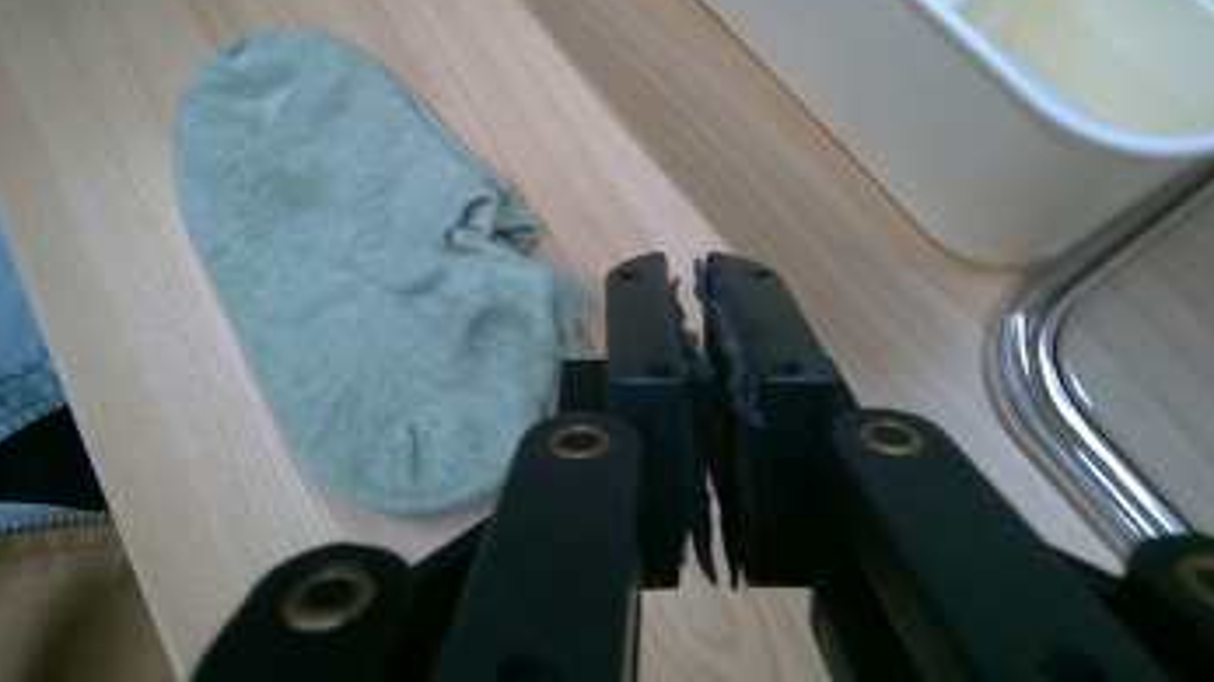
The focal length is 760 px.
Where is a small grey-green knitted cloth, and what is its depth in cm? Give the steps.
Location: (362, 232)
Edges: (242, 347), (493, 176)
Span in pixels = √((493 - 242)² + (347 - 176)²) = 304 px
Actual span ≈ 8.5 cm
Distance = focal length × actual span / span in pixels = 760 × 8.5 / 304 = 21.2 cm
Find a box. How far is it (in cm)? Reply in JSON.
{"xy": [1047, 15], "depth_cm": 20.1}
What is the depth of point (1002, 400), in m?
0.187
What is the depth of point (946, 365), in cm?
19.2
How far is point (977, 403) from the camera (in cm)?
18.8
